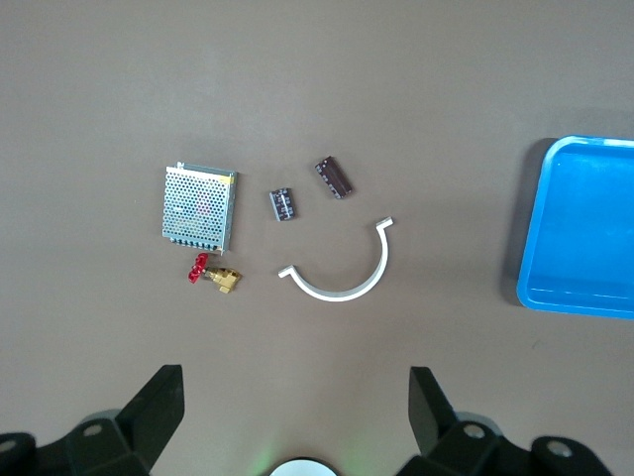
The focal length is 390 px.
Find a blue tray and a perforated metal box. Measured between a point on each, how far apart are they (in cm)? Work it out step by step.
Blue tray: pixel (578, 263), depth ≈ 60.3 cm
Perforated metal box: pixel (199, 192), depth ≈ 58.1 cm
Difference across the image ≈ 60.1 cm
Depth difference = 60.3 - 58.1 = 2.2 cm
Distance = √(difference across the image² + depth difference²) = √(60.1² + 2.2²) = 60.1 cm
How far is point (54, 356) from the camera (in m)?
0.700
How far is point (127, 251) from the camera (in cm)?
64.6
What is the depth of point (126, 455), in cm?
8.8
